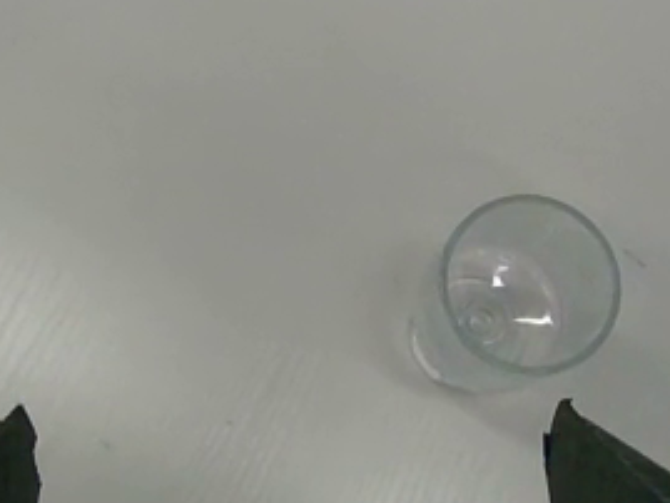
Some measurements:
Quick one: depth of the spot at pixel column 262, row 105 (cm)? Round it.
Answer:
49 cm
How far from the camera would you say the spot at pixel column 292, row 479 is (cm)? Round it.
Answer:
44 cm
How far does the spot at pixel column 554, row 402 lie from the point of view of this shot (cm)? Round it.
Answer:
46 cm
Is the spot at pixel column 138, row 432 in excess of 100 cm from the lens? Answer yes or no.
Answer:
no
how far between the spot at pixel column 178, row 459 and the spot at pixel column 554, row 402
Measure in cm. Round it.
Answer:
18 cm
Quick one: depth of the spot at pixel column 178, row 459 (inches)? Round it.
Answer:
17 in
